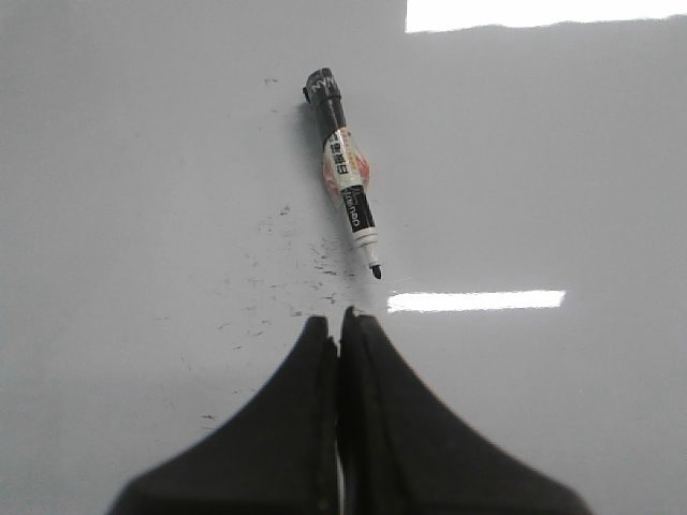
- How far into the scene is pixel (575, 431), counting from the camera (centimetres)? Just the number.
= 31.5
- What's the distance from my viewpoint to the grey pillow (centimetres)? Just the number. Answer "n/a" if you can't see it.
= n/a
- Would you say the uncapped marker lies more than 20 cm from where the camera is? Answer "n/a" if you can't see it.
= yes
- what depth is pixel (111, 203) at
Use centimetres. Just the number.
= 34.9
